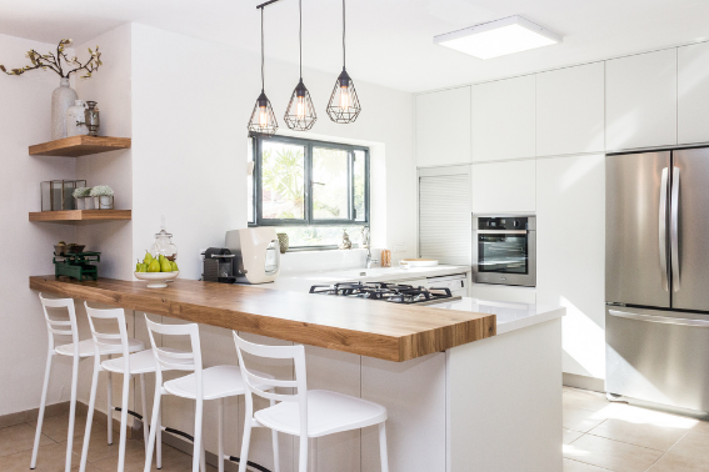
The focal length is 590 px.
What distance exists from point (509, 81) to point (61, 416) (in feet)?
13.6

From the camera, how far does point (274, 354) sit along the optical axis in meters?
1.91

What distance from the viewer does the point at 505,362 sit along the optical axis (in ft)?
7.67

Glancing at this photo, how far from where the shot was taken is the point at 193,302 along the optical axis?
2604 millimetres

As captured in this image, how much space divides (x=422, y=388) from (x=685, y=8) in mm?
2691

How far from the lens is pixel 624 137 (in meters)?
4.17

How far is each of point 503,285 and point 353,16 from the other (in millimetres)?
2567

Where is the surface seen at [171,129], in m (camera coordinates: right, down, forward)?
(-1.14, -0.67, 3.68)

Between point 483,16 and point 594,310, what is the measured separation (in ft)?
7.54

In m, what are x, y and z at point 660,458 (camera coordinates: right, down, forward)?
(1.67, 1.22, 3.18)

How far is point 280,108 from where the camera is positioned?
14.1 ft

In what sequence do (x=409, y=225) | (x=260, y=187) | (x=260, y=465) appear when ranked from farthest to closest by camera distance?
(x=409, y=225)
(x=260, y=187)
(x=260, y=465)

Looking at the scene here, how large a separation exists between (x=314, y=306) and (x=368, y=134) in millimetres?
2819

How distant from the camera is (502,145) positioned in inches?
189

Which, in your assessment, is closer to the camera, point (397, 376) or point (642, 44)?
point (397, 376)

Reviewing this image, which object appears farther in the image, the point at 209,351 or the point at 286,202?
the point at 286,202

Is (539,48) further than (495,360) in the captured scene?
Yes

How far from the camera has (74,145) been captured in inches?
132

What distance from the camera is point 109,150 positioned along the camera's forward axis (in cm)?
366

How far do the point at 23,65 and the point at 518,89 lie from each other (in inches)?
140

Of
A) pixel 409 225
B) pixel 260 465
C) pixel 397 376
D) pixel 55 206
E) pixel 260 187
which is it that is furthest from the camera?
pixel 409 225

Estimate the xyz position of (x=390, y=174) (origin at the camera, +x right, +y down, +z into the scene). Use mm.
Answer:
(325, -554, 5246)

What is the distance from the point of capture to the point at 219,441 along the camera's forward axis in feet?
8.79
